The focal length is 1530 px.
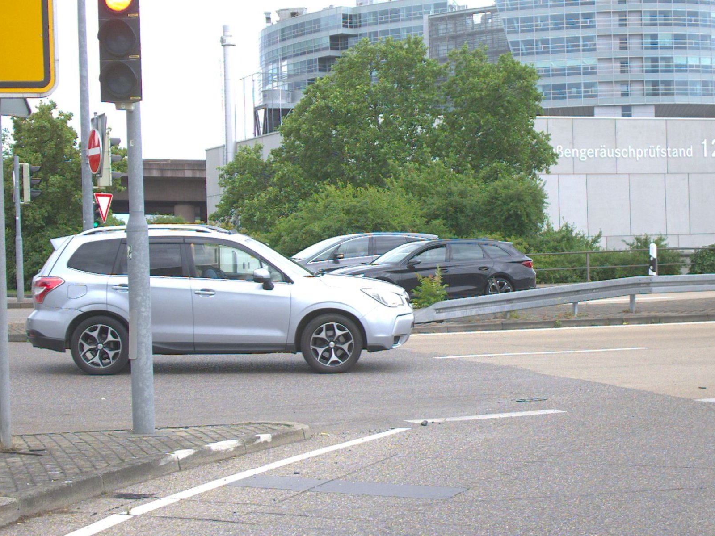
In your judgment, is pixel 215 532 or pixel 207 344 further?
pixel 207 344

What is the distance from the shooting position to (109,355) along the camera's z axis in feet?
60.9

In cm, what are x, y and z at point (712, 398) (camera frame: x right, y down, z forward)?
(338, 124, 1467)

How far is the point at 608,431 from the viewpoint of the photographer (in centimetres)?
1246

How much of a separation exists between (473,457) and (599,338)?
12.7 m

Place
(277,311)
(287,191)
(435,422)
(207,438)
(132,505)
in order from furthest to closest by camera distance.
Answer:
1. (287,191)
2. (277,311)
3. (435,422)
4. (207,438)
5. (132,505)

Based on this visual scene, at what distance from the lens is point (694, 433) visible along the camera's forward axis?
39.9 ft

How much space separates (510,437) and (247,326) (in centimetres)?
599

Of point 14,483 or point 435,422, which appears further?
point 435,422

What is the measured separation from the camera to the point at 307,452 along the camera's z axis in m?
11.1

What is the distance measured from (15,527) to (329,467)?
2978 mm

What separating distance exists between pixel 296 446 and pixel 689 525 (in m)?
3.82

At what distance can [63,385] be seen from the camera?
653 inches

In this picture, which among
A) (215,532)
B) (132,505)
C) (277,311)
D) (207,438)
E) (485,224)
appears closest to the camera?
(215,532)

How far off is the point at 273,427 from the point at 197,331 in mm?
5367

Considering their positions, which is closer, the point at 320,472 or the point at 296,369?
the point at 320,472

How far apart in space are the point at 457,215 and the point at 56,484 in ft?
149

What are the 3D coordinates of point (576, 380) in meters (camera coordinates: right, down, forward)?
(2.38, 1.21, 16.65)

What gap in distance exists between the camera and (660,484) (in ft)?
31.0

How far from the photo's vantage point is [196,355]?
1749 centimetres

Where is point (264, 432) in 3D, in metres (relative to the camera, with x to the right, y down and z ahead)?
(-0.71, 1.25, 11.72)

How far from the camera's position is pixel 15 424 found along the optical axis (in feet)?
43.4

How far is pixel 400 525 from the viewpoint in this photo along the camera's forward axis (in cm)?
807
